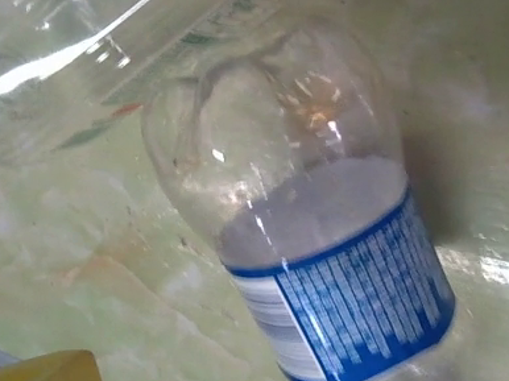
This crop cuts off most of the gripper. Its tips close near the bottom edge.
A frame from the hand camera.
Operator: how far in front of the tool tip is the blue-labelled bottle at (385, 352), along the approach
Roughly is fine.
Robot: 3 centimetres along the approach axis.
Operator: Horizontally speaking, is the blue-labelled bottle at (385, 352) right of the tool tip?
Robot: yes
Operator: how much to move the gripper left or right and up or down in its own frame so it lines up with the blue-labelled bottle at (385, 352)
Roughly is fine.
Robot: You'd move 1 centimetre to the right and 2 centimetres down.
